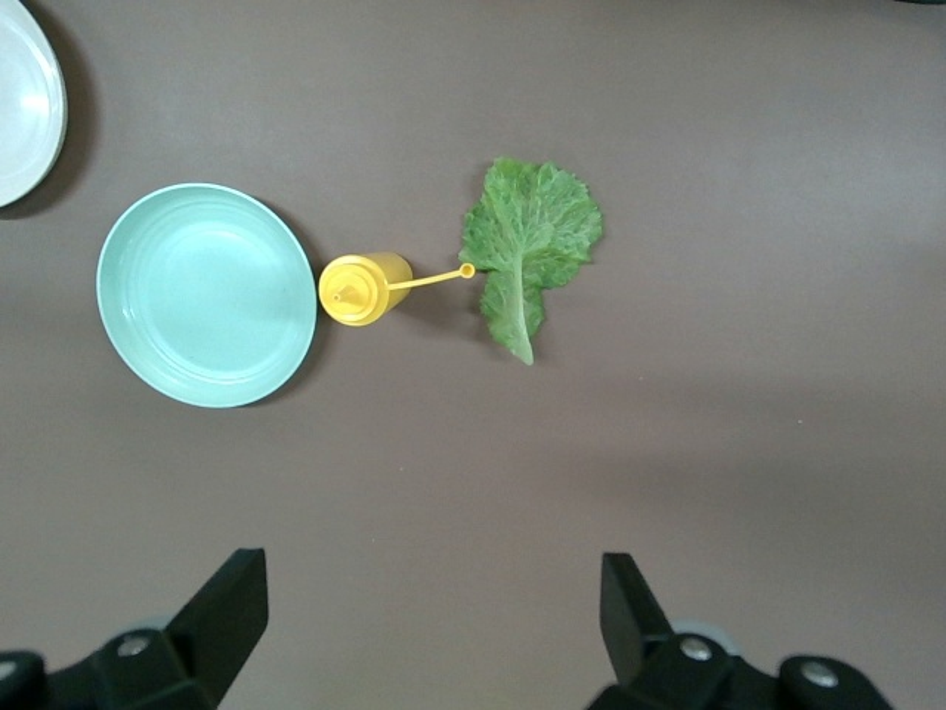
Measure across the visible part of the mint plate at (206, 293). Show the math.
Real size ≈ 19.9 cm
Edge pixels: (206, 184), (206, 407)
Size in the image = 407 - 184 = 223 px
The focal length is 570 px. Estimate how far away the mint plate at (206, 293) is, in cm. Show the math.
Depth = focal length · real size / size in the image = 570 · 19.9 / 223 = 50.9 cm
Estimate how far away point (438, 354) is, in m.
0.533
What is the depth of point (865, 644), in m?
0.578
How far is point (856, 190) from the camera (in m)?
0.490
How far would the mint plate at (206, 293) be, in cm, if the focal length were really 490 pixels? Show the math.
Depth = focal length · real size / size in the image = 490 · 19.9 / 223 = 43.7 cm
